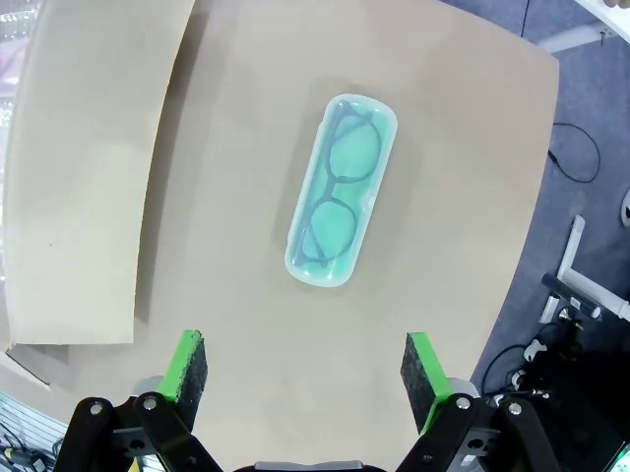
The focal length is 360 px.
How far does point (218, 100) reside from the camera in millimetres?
282

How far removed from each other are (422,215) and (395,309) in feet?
0.31

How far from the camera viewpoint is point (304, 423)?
0.39 m

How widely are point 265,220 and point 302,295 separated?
0.08 metres

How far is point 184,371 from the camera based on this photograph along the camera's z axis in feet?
0.35

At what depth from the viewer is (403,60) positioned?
0.27 metres

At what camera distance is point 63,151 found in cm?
22.2

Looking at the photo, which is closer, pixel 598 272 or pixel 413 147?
pixel 413 147

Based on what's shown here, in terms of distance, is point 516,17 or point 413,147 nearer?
point 413,147

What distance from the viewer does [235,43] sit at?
267 millimetres

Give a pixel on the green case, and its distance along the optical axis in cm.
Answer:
(340,190), 29.4 cm

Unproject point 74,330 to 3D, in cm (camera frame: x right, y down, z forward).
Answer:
(-22.7, 8.3, 27.4)

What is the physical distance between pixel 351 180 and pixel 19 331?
33.8 centimetres

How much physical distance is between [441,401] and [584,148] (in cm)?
123.2

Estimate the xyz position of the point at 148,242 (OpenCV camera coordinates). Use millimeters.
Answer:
(-162, 0, 319)

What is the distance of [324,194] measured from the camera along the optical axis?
294 millimetres

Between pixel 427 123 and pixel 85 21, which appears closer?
pixel 85 21

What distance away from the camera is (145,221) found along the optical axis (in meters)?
0.31
